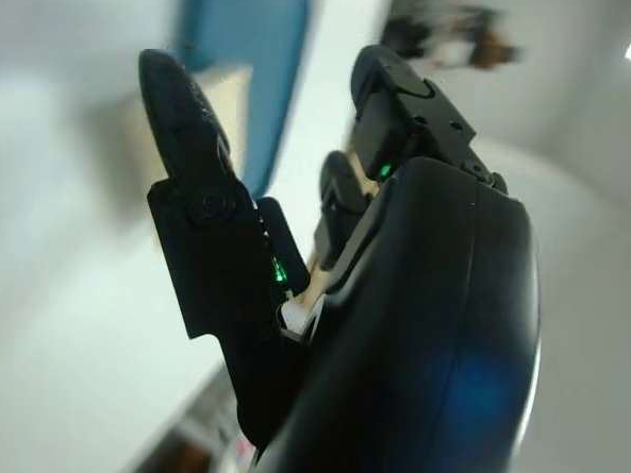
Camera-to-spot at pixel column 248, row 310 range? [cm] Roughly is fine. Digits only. 7
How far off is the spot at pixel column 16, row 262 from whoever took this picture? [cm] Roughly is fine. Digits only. 17
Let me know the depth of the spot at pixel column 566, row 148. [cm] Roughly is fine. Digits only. 376
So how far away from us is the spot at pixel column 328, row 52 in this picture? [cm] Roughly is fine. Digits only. 40
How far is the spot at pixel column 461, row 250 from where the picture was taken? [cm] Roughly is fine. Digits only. 6
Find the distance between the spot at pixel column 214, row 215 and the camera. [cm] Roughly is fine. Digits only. 7
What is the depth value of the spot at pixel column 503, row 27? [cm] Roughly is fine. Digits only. 329
